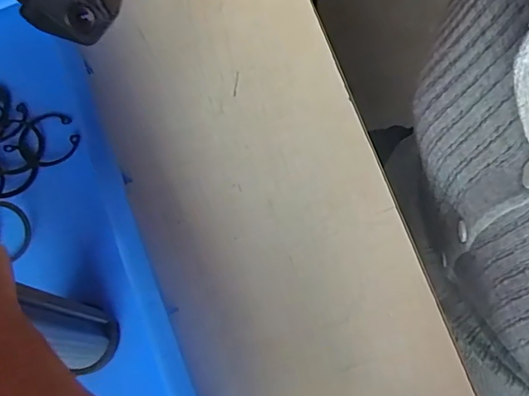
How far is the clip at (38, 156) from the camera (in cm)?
30.1
